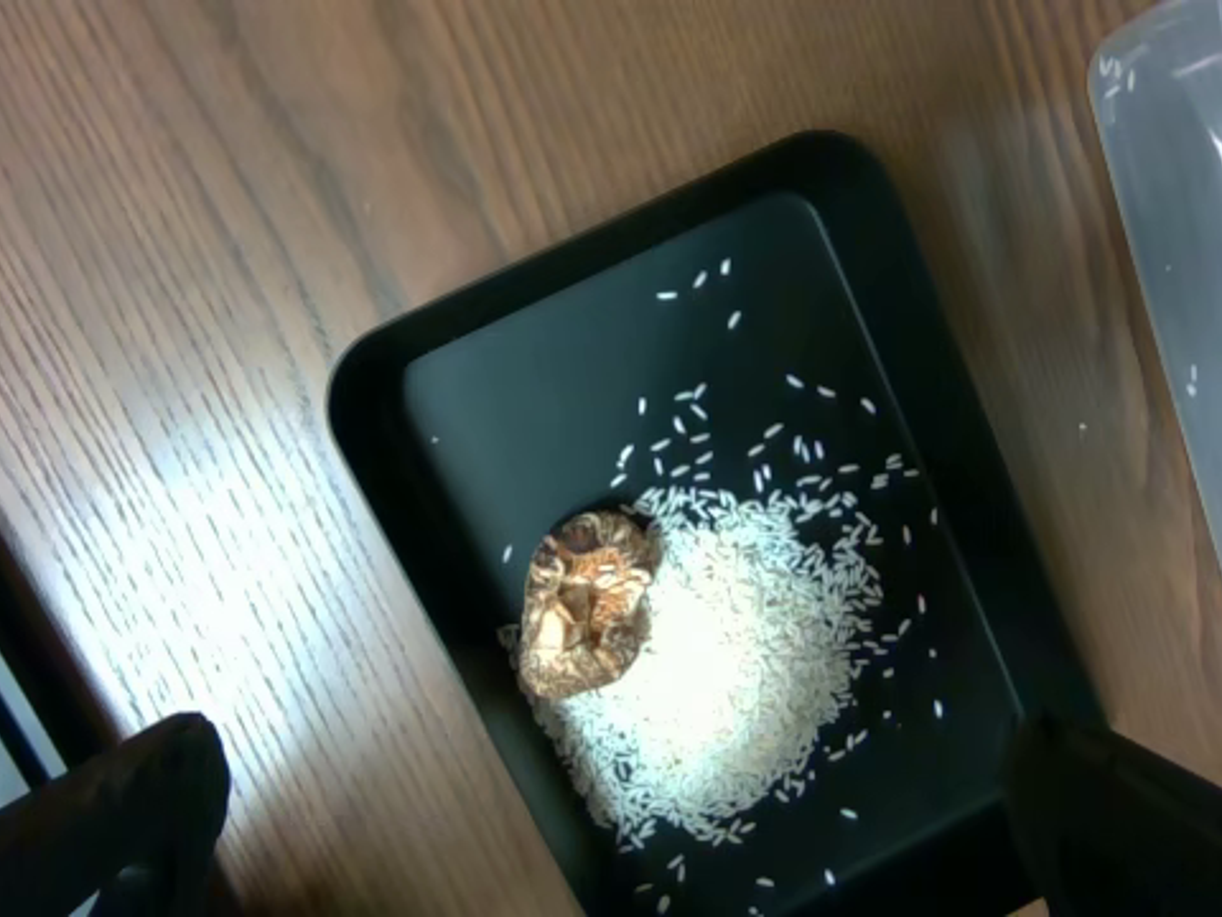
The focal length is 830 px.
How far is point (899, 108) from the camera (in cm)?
29.4
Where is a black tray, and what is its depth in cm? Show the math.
Location: (484, 393)
Edge pixels: (485, 715), (1005, 474)
Size in the image = √((1005 - 485)² + (715 - 474)²) = 573 px
Actual size ≈ 19.4 cm
Distance = focal length × actual size / size in the image = 830 × 19.4 / 573 = 28.1 cm
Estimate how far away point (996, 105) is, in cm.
29.8
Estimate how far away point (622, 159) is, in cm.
28.4
